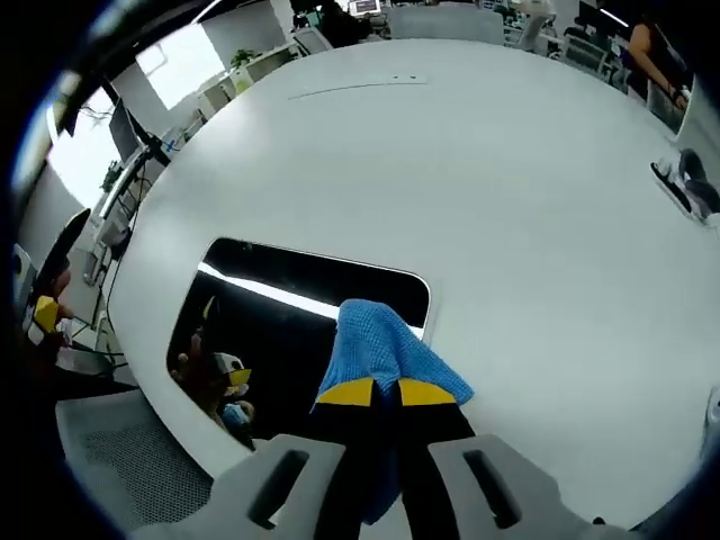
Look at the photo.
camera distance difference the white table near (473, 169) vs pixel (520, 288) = 5.1 cm
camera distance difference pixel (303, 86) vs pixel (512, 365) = 26.9 cm
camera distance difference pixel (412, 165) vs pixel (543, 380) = 9.3 cm
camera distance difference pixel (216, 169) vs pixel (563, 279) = 16.5 cm
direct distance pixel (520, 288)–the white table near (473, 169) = 12.1 cm
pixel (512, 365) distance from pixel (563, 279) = 7.8 cm
